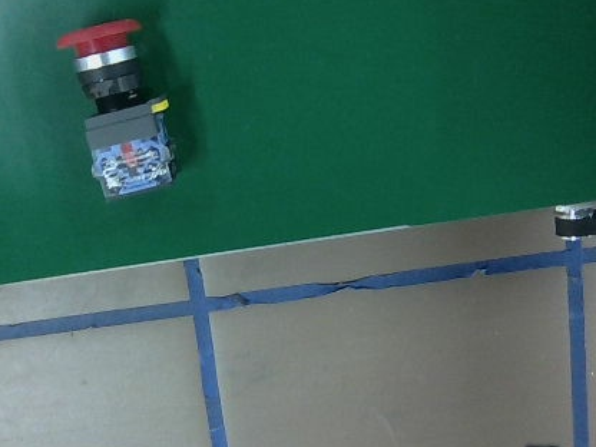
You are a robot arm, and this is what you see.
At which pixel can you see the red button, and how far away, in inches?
122,116, 12.3 inches

